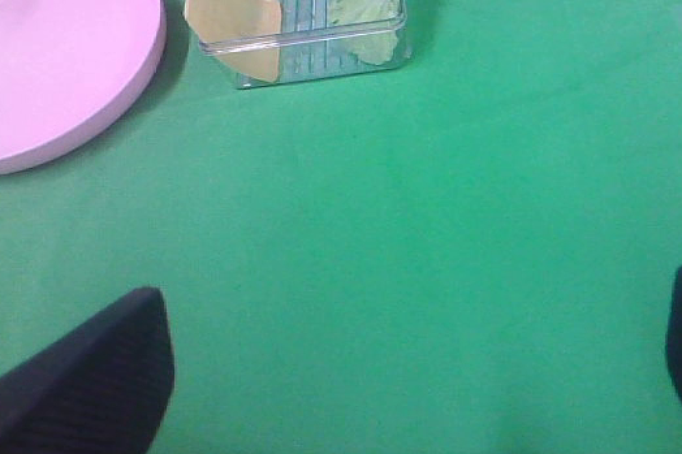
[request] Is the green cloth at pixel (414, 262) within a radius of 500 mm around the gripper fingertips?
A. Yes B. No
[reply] A.
